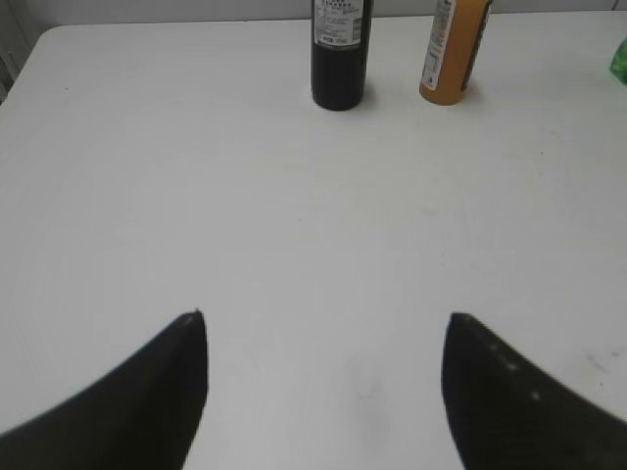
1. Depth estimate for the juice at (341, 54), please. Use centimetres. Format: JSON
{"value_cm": 47.0}
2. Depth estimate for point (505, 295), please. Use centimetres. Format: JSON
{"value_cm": 36.4}
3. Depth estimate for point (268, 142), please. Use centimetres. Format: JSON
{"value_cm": 48.4}
